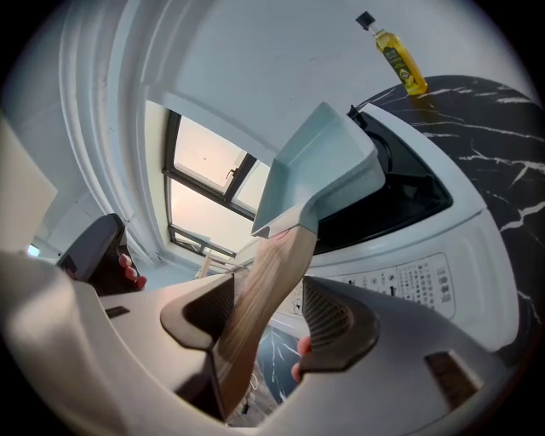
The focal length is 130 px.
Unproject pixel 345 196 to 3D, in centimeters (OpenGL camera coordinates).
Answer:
(4.9, 1.2, -7.9)

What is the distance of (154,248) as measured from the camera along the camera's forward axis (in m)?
2.457

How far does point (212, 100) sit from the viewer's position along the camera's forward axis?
0.570m

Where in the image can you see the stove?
[426, 248]

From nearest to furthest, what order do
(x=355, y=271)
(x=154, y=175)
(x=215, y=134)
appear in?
1. (x=355, y=271)
2. (x=215, y=134)
3. (x=154, y=175)

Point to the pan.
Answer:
(320, 169)

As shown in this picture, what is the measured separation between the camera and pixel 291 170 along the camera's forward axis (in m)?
0.247

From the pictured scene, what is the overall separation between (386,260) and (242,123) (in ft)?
2.878

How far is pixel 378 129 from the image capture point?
4.70 inches

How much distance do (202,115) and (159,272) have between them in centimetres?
415.7

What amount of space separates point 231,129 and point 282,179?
0.684 m

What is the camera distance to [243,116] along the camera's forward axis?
2.097ft

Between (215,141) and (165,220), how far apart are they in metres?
1.998

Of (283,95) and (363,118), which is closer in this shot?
(363,118)

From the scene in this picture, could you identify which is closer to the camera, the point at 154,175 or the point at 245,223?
the point at 154,175

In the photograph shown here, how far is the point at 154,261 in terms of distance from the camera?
2.724 metres

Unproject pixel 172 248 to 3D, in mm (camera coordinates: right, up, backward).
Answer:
(-2648, -891, -2899)

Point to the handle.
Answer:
[267, 289]

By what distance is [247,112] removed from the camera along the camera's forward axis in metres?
0.622

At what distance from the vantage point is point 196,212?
191.6 cm
